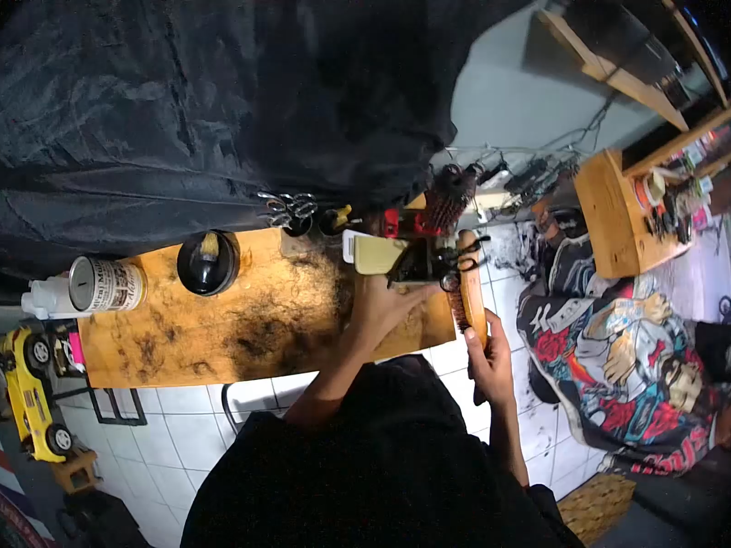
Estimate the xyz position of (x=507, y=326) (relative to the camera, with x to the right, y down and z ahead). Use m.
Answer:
(0.760, 0.273, 1.335)

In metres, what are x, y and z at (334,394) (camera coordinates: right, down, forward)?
(-0.040, 0.162, 0.353)

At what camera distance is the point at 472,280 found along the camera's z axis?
1.194 ft

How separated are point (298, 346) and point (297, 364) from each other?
2.9cm

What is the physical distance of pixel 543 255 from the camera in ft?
3.858

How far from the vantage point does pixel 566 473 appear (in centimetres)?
126.6

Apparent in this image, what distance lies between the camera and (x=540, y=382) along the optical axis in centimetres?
130.5

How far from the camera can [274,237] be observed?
16.38 inches

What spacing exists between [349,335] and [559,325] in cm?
113.3

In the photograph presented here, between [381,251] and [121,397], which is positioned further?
[121,397]

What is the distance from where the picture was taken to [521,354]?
1312mm

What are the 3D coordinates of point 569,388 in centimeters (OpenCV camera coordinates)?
(92.7, 50.3, 93.7)

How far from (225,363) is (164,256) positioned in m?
0.218

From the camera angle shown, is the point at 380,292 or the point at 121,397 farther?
the point at 121,397

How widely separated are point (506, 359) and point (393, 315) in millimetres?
176

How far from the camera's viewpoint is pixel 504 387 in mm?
327

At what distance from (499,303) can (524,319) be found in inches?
6.79

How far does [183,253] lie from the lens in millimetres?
363

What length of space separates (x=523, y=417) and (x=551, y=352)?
0.515 meters

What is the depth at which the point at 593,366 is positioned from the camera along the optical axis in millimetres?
756
